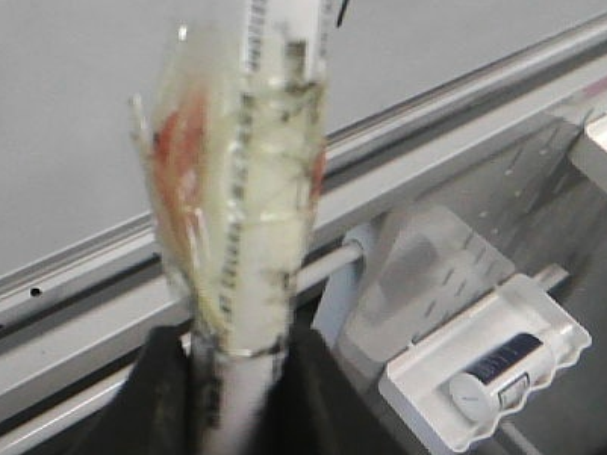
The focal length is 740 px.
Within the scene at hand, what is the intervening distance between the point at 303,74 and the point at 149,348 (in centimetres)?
4.6

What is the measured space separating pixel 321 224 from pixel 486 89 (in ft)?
0.346

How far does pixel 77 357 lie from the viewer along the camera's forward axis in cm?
26.6

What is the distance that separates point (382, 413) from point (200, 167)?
1.990 ft

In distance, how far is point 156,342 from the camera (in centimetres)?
10.6

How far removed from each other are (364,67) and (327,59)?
0.025 m

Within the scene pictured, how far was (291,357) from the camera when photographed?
0.103m

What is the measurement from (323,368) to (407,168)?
0.874 ft

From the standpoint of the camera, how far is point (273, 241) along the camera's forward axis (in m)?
0.089

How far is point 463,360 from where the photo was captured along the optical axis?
2.137 ft

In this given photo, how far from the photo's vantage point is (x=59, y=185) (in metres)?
0.203

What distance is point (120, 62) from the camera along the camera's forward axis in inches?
7.36

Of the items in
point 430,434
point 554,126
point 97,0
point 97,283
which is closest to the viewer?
point 97,0

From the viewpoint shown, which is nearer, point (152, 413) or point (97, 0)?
point (152, 413)

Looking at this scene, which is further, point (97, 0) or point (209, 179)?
point (97, 0)

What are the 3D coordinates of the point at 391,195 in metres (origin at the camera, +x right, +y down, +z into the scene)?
(0.041, -0.015, 0.356)

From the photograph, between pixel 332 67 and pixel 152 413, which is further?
pixel 332 67

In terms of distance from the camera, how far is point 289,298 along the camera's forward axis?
96mm

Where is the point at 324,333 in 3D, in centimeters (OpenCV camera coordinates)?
(1.2, 6.4, 46.2)

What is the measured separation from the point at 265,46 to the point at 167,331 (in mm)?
51

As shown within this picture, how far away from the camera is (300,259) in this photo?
9.5 centimetres

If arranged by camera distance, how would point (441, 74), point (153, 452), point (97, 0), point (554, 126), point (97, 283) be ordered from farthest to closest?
point (554, 126), point (441, 74), point (97, 283), point (97, 0), point (153, 452)

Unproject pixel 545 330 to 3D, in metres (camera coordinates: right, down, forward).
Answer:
(0.210, 0.088, 0.687)
